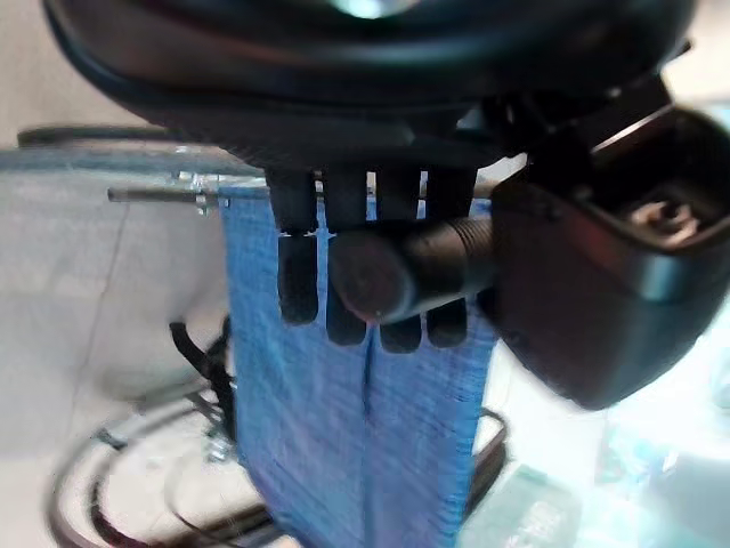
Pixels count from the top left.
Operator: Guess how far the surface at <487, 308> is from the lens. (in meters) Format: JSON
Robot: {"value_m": 0.094}
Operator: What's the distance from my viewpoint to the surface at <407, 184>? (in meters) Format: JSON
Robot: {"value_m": 0.115}
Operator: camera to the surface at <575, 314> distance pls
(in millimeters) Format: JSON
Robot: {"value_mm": 66}
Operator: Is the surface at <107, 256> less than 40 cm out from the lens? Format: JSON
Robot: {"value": false}
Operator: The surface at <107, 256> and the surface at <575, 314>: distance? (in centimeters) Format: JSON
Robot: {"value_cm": 80.2}
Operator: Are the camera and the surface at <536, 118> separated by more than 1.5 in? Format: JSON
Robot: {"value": true}
